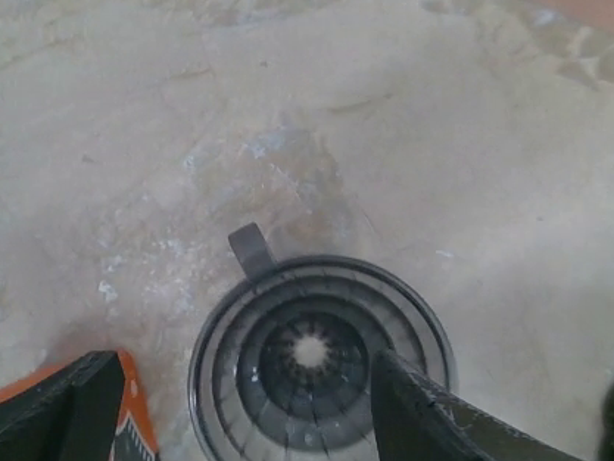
> Need depth of the spot at 467,342 from the camera. Roughly is fine.
0.31 meters
> So how far is the spot at 467,342 from the spot at 511,193? Roughly is fine.
0.08 meters
> Does the spot at 268,308 lie beyond 0.6 meters of the camera? True or false?
False
> Report the point-to-point distance between the spot at 268,308 and the spot at 442,0. Roughly is fine.
0.19 meters
